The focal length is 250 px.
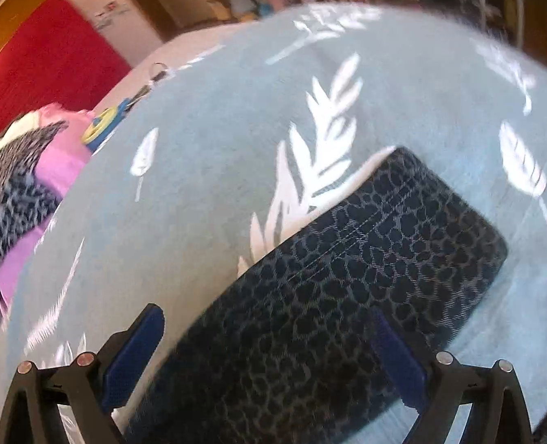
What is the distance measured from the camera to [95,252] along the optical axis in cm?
26.0

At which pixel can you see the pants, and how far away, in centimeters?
(347, 295), 14.0 centimeters

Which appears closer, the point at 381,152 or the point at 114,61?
the point at 381,152

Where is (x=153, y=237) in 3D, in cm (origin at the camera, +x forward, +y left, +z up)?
(23.1, 12.0, -1.5)

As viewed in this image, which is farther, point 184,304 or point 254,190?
point 254,190

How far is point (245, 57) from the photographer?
310 millimetres

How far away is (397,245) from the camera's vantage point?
0.141 metres

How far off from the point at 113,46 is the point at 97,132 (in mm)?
2464

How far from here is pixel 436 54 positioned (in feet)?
0.667

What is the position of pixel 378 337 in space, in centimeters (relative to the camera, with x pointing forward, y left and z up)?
(9.3, -4.6, -4.9)

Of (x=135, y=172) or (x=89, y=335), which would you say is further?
(x=135, y=172)

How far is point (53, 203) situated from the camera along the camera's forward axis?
1.843 feet

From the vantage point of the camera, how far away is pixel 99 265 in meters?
0.248

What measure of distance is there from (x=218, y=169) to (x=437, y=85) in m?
0.242

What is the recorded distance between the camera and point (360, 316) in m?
0.131

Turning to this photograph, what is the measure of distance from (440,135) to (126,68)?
3.234 metres

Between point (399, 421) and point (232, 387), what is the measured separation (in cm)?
10.8

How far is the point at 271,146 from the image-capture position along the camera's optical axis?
224 millimetres
